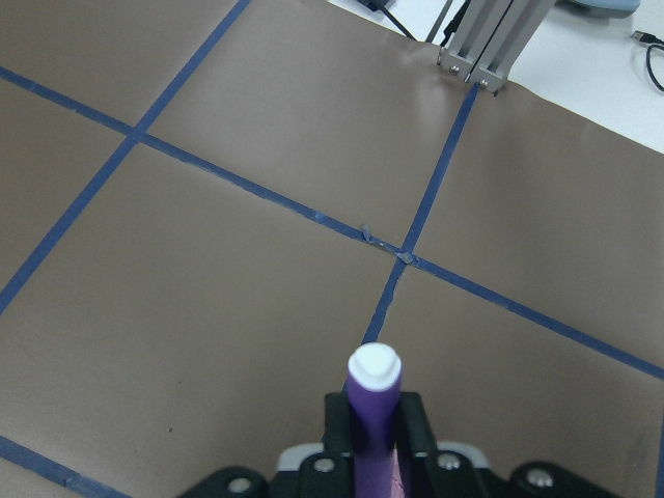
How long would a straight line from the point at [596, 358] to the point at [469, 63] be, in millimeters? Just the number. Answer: 292
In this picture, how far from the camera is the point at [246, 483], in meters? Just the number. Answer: 0.104
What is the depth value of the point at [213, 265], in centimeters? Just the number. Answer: 36.9
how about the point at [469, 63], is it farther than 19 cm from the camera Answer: Yes.
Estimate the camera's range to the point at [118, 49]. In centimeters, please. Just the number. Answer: 43.6
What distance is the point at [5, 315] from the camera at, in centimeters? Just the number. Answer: 33.0
